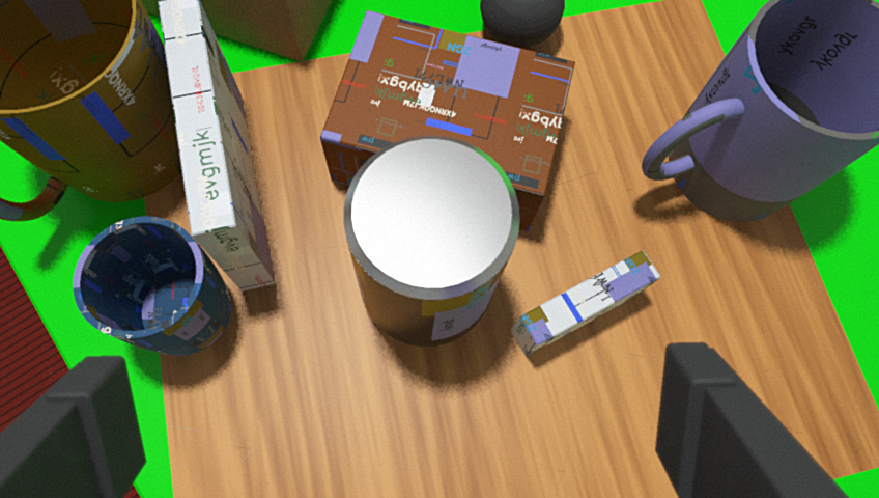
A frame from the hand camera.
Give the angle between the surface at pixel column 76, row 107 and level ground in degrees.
90

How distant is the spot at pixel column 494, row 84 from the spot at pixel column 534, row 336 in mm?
137

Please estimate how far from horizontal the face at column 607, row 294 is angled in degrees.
0

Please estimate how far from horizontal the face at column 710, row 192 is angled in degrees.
87

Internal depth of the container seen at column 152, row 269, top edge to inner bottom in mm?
64

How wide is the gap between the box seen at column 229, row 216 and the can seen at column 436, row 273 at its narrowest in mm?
48

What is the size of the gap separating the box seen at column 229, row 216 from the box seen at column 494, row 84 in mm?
43

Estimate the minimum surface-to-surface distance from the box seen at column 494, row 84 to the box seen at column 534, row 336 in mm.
46

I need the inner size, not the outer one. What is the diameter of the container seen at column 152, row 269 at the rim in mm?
52

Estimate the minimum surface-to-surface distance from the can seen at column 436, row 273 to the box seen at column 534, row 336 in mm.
17

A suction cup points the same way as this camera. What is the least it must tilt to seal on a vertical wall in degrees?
71

